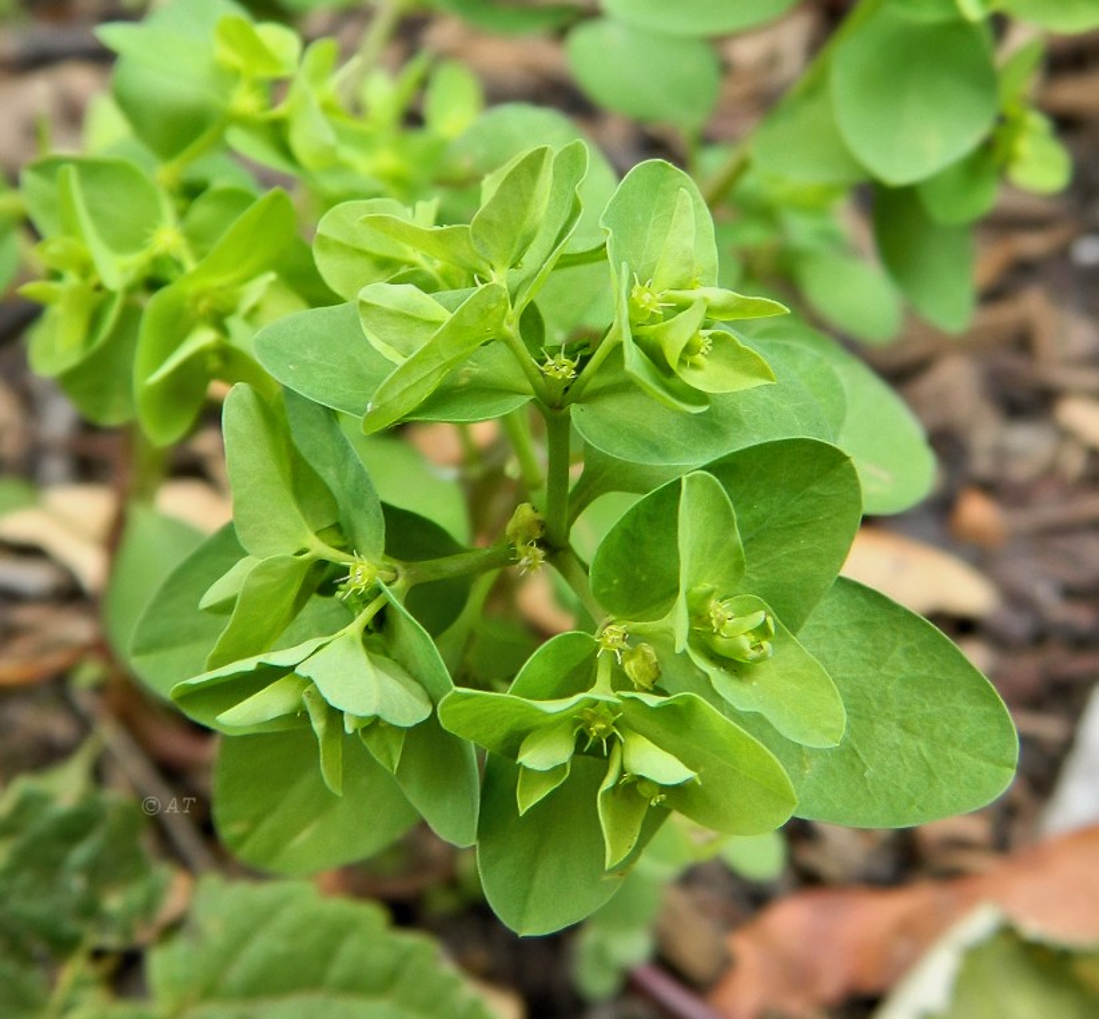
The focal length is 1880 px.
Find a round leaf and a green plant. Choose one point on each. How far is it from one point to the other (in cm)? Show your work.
Round leaf: pixel (912, 94), depth ~ 15.3 cm
Green plant: pixel (661, 590), depth ~ 11.2 cm
Gap in the image plane ~ 4.5 cm
Depth gap = 15.3 - 11.2 = 4.1 cm
Straight-line distance = sqrt(gap in the image plane**2 + depth gap**2) = sqrt(4.5**2 + 4.1**2) = 6.1 cm
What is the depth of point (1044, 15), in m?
0.153
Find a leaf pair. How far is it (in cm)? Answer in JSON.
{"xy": [597, 780], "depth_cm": 11.5}
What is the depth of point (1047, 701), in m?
0.221
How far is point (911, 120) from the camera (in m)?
0.152
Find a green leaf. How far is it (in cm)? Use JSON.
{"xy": [896, 720], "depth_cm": 11.6}
